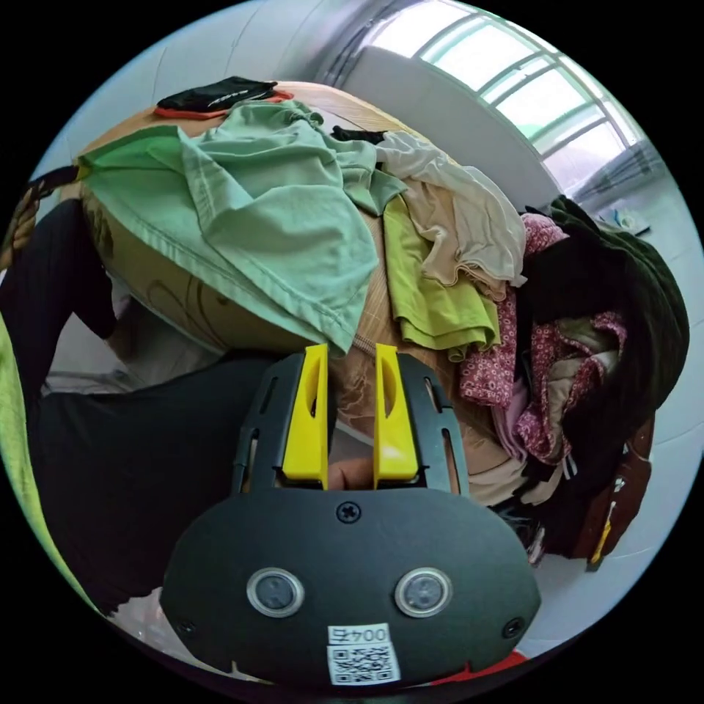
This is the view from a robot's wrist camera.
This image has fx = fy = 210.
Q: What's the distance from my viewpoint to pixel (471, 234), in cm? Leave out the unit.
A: 35.5
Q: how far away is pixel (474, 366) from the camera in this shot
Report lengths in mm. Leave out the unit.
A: 302
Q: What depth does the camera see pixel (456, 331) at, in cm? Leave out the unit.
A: 28.4
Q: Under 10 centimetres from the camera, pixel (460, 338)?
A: no
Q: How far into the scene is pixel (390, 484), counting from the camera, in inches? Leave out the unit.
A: 2.4
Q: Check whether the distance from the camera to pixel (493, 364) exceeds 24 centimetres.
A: yes
